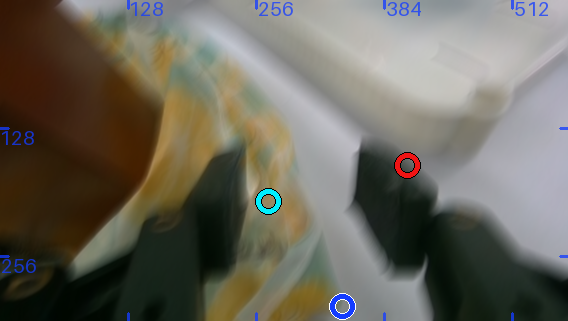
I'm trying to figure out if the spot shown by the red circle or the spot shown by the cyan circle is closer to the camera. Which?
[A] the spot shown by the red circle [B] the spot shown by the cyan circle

B

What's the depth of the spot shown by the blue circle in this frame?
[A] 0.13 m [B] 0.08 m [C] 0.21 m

A

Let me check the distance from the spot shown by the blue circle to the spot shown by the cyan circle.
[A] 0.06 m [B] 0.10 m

A

